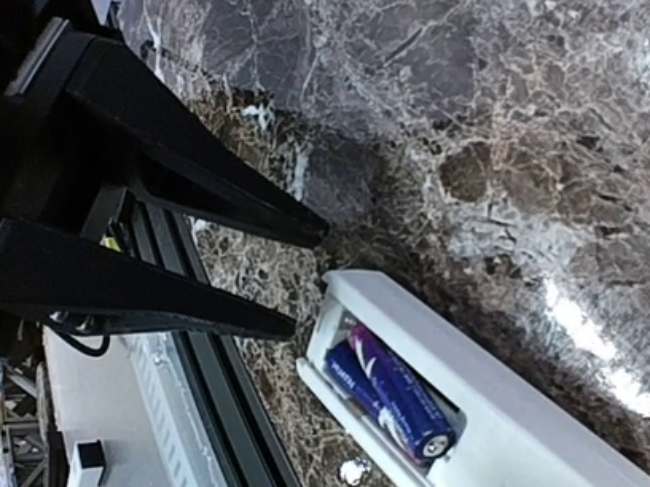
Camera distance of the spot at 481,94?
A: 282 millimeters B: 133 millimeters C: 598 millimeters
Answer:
B
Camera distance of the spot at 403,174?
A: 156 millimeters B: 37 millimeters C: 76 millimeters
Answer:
A
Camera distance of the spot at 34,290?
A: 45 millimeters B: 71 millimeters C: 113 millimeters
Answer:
C
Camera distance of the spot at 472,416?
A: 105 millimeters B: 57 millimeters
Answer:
A
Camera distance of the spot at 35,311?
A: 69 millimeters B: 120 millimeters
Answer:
B
